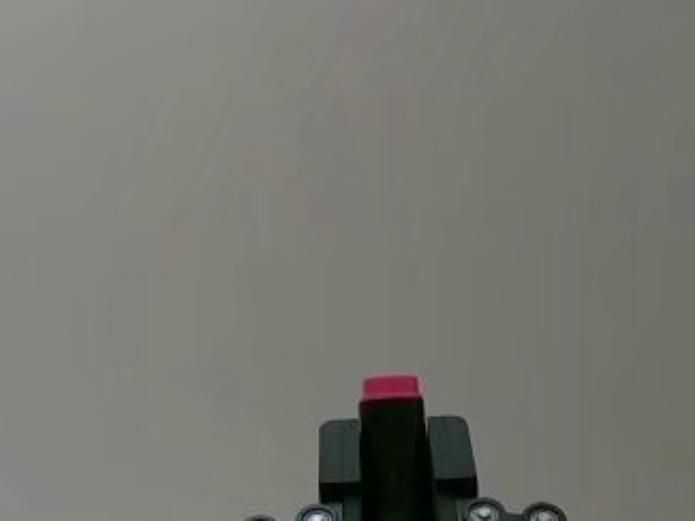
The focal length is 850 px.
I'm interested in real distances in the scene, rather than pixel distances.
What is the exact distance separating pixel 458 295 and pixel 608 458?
10.1cm

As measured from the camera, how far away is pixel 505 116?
1.190 feet

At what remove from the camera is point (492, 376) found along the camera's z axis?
39.5 centimetres

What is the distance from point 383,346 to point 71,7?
0.729ft

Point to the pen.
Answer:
(388, 432)

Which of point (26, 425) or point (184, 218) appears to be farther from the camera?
point (26, 425)

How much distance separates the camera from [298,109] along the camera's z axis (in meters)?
0.39

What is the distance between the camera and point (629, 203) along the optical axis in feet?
1.18

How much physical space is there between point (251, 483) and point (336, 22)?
236 mm

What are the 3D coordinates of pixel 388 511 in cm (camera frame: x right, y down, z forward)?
(0.7, 4.3, 14.9)

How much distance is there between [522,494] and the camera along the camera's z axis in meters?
0.41

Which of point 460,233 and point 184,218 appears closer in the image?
point 460,233

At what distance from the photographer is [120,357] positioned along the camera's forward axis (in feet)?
1.46

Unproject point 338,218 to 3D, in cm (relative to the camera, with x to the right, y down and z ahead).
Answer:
(-0.4, -2.0, 39.5)

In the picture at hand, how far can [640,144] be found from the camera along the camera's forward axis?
1.151 feet

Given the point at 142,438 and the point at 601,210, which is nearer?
the point at 601,210

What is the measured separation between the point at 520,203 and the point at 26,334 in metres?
0.27

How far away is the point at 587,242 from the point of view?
1.206ft
